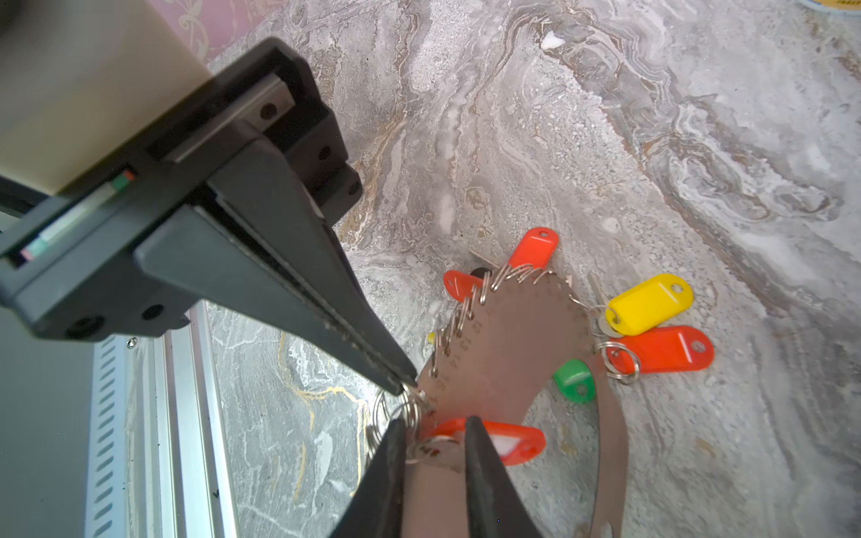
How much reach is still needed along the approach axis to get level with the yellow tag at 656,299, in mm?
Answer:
77 millimeters
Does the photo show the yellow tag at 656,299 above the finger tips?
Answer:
Yes
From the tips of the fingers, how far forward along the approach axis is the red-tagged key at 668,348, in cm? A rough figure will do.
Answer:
6 centimeters
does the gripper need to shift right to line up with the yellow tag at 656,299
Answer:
Yes
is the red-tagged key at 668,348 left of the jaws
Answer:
No
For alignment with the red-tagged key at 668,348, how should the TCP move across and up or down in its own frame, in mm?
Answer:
Right by 125 millimeters, down by 22 millimeters
